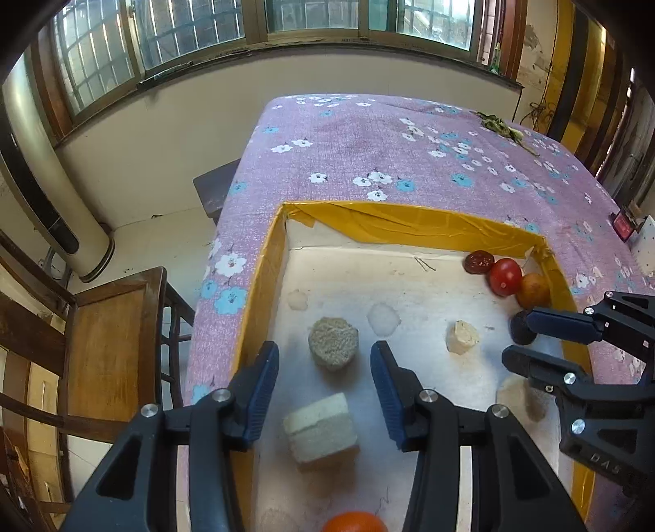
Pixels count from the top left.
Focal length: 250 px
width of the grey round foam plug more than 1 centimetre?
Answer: Yep
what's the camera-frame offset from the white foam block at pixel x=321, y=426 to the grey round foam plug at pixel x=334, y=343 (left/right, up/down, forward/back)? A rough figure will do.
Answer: Right: 1 centimetre, then up: 3 centimetres, then forward: 4 centimetres
